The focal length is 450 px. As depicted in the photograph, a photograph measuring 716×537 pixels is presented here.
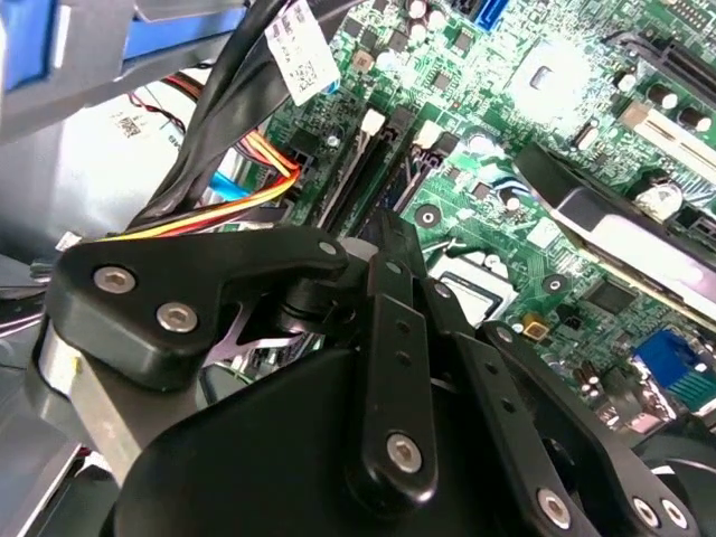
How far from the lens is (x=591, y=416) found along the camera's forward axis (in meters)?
0.102

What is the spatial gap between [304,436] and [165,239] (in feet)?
0.161

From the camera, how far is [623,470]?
3.45 inches

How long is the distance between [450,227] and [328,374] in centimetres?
13.7

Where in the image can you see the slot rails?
(364, 168)

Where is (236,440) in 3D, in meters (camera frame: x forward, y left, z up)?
(0.062, 0.017, -0.025)

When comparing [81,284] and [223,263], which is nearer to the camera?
[81,284]

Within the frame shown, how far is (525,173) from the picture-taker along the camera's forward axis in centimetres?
14.7

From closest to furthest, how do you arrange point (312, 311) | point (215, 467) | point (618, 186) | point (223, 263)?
point (215, 467)
point (223, 263)
point (312, 311)
point (618, 186)

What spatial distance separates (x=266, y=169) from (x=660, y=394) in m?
0.237

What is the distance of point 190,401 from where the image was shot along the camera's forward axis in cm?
7.5

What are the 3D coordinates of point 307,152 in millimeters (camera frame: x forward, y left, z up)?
(165, 18, 42)

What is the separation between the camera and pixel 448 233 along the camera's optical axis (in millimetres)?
207

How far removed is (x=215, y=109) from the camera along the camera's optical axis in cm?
11.7

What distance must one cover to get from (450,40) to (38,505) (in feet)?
0.721

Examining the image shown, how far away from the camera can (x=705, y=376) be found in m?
0.213

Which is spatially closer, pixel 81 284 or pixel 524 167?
pixel 81 284

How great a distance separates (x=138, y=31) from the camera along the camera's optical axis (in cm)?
7.9
